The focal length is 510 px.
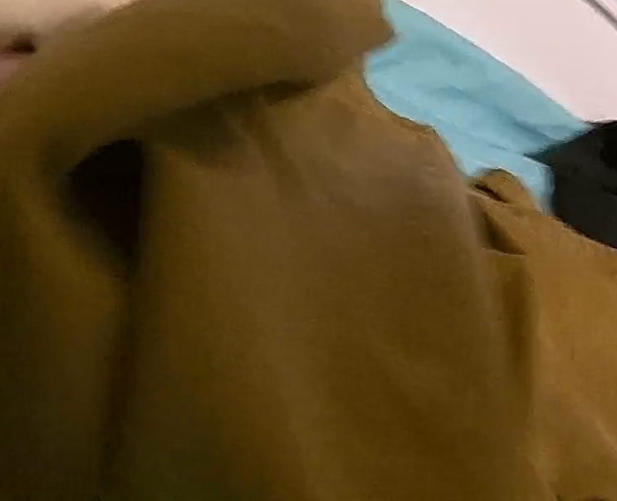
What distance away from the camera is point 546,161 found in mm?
372

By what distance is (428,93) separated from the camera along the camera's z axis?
377 mm

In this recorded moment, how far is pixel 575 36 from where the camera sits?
357 millimetres

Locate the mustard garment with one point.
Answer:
(327,386)

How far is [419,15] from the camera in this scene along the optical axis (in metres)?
0.361

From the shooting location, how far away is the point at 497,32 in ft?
1.207

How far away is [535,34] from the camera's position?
363 millimetres

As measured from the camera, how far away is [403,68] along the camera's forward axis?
0.370m

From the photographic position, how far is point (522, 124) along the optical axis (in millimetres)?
394
